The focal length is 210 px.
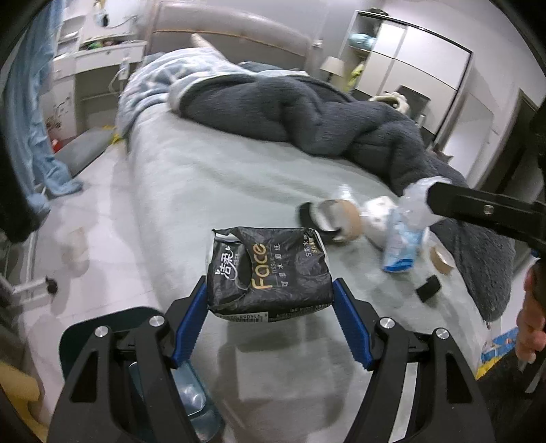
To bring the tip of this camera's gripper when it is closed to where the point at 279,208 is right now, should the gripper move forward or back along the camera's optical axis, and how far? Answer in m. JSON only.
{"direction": "forward", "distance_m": 0.114}

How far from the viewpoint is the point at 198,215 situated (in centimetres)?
21.8

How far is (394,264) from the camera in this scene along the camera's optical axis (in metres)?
0.203

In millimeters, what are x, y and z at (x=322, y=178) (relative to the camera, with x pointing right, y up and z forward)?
(84, 77, 328)

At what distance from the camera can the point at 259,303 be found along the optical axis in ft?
0.344

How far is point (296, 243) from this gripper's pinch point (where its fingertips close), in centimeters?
2.8

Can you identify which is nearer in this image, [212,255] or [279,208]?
[212,255]

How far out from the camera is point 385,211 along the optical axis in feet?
0.750

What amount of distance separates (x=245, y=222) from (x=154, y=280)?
152 mm

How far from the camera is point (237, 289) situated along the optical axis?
0.351 ft

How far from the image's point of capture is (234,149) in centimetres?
32.6

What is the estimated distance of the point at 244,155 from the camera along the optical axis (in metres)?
0.319

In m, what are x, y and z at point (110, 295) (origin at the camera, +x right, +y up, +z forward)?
(-0.486, -0.212, 0.471)

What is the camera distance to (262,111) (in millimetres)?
340

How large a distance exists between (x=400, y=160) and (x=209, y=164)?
0.366 m

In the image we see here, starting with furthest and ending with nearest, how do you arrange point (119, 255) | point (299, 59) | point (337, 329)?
point (299, 59) > point (119, 255) > point (337, 329)

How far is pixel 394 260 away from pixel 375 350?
0.175 meters

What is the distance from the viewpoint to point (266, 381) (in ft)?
0.395

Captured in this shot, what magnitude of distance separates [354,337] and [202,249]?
0.512ft

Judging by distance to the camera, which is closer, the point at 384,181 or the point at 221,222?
the point at 221,222

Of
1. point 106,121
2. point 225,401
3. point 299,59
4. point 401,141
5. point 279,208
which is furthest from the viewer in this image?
point 299,59

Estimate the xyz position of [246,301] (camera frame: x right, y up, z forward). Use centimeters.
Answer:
(-1.3, -4.0, 10.4)

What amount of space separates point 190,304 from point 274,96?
358mm

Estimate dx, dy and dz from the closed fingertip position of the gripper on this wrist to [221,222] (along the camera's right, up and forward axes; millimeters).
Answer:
(-51, 38, 83)

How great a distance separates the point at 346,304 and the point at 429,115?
89.13 inches

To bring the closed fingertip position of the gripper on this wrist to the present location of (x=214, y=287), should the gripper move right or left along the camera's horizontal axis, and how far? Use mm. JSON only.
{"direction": "left", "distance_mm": 29}

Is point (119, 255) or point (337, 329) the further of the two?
point (119, 255)
